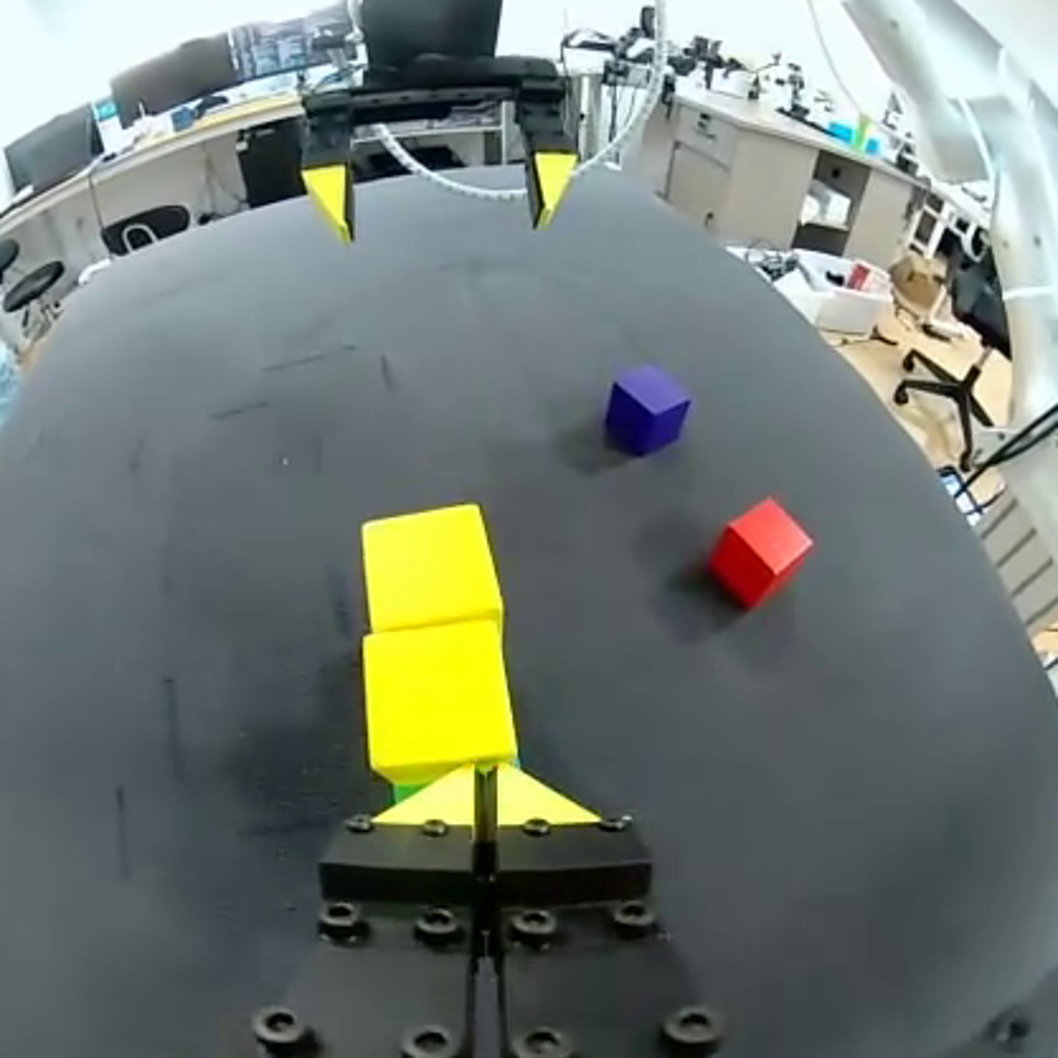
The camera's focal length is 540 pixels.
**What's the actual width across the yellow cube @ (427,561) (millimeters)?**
30

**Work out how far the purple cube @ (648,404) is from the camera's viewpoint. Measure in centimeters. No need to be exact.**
24

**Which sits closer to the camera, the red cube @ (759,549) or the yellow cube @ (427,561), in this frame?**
yellow cube

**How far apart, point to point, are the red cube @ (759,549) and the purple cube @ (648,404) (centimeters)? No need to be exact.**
9

